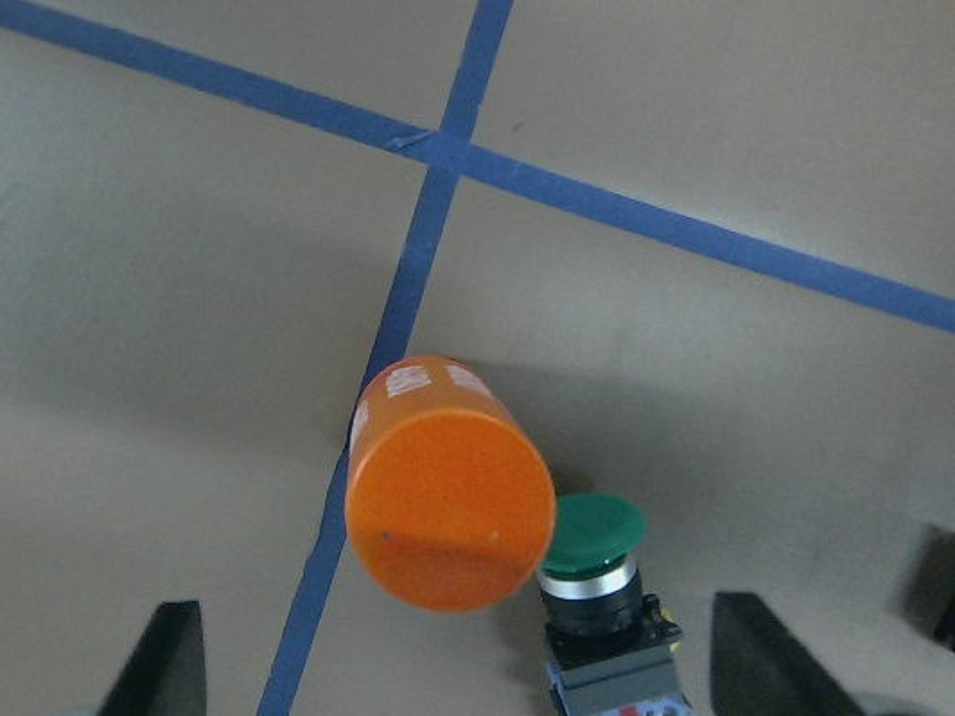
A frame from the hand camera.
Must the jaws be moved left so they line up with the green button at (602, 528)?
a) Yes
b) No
b
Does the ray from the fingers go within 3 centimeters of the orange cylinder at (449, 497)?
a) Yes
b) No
a
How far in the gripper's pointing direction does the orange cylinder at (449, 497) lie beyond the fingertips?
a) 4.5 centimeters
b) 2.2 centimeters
b
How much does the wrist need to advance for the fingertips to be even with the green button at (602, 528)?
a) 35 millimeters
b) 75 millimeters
b
